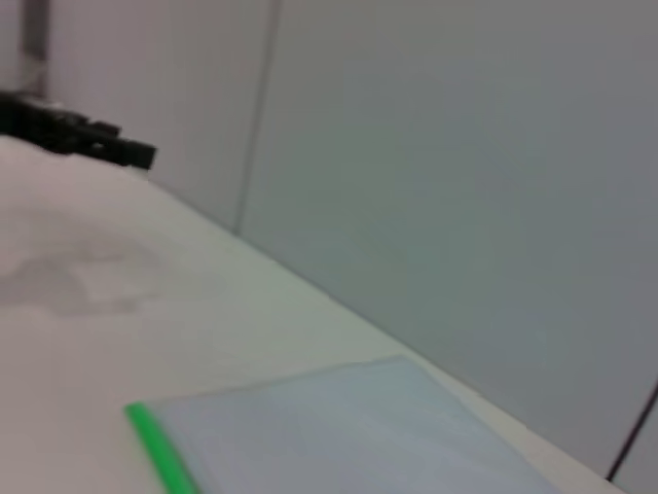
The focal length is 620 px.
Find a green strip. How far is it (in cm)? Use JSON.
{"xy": [170, 467], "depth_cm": 35.3}
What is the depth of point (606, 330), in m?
0.45
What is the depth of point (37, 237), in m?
0.56
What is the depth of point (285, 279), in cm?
62.3
